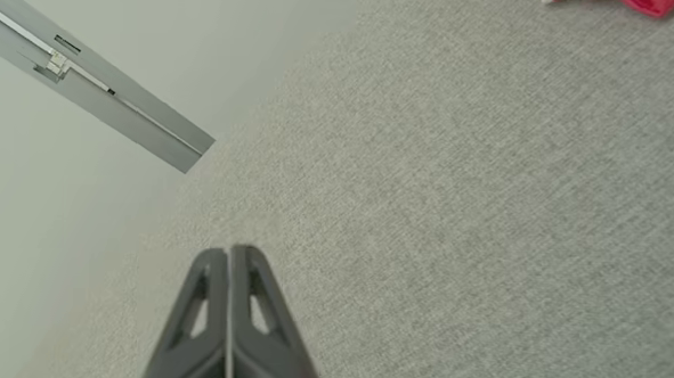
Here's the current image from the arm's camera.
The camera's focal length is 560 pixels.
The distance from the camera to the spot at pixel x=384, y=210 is 260 mm.
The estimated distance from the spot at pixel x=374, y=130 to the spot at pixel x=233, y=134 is 182 mm.
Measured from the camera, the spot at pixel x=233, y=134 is 449 mm away.
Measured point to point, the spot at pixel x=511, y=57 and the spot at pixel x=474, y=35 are 31 mm apart.
